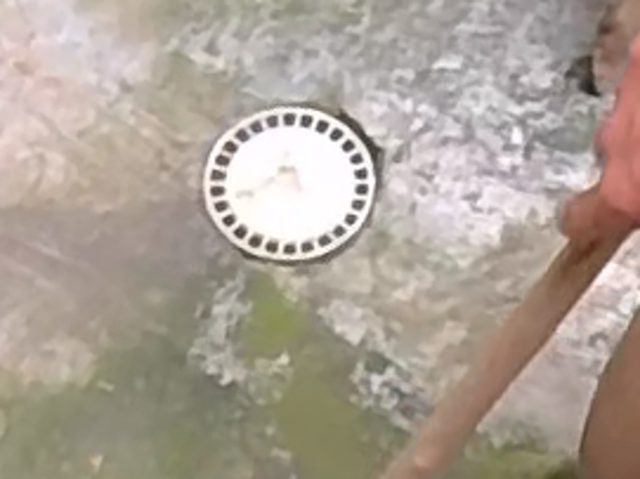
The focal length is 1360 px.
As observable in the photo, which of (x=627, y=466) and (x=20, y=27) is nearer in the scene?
(x=627, y=466)

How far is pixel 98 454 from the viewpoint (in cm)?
119.9

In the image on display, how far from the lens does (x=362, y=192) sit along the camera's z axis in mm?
1322

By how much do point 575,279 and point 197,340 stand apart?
736 mm

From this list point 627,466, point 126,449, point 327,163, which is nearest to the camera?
point 627,466

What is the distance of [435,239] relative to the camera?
1.29 m

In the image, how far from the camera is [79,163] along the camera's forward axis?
132.3 cm

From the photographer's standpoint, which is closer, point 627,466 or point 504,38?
point 627,466

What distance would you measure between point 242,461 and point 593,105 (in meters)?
0.48

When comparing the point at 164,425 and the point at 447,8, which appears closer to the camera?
the point at 164,425

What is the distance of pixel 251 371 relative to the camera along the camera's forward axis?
1247mm

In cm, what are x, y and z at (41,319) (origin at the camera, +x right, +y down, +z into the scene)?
(-25.7, 7.4, 125.6)

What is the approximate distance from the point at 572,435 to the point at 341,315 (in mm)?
234

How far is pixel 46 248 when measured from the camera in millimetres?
1286

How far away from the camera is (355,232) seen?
1.30 m

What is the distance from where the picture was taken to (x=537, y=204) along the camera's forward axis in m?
1.28

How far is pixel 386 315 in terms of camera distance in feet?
4.17

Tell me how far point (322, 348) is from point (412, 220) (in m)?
0.15

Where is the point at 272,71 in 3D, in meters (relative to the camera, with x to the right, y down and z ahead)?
(-0.047, -0.168, 1.363)

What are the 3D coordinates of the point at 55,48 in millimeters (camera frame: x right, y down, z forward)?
(-265, -191, 1355)

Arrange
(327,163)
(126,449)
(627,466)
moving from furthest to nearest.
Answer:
(327,163) → (126,449) → (627,466)

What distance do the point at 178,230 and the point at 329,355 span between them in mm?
194

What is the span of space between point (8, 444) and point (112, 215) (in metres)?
0.24
